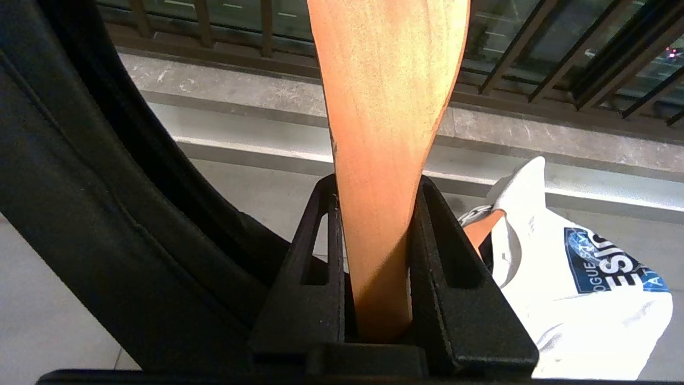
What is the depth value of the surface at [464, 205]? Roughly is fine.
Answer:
43 in
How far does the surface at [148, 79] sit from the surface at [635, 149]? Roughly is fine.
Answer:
49 in
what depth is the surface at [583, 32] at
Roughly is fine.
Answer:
29 in
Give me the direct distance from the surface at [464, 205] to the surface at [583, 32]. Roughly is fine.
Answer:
21 in
